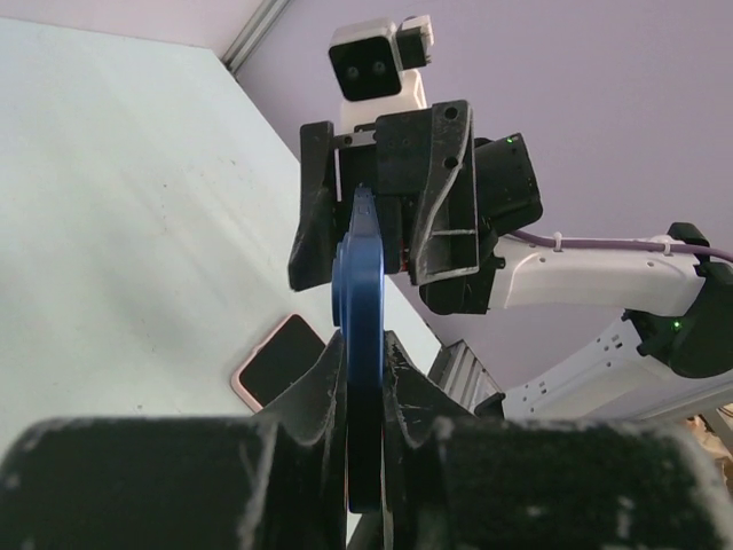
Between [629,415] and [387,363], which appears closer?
[387,363]

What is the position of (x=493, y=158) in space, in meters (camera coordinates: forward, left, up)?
(0.325, -0.090, 0.089)

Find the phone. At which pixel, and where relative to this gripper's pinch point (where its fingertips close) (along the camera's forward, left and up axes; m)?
(356,275), offset (-0.052, 0.001, 0.019)

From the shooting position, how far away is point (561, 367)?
1.731 feet

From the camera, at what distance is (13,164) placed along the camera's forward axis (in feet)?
1.372

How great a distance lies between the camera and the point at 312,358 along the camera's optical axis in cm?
56.4

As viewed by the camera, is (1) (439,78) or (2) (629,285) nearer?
(2) (629,285)

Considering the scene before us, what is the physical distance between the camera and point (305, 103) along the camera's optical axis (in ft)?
2.784

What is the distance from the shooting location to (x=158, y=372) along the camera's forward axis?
0.416 metres

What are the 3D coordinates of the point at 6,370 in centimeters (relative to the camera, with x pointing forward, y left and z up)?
(33.0, 27.1, -6.8)

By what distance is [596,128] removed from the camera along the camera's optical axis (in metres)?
0.698

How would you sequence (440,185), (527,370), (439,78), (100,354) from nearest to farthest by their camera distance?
(440,185) < (100,354) < (439,78) < (527,370)

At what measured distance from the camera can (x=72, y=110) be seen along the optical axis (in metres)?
0.504

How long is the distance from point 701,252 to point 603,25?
0.446 meters

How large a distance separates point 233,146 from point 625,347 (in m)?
0.607

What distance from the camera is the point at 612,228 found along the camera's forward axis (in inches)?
29.09

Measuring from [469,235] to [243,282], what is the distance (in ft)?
1.229

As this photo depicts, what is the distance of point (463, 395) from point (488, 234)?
1.705ft
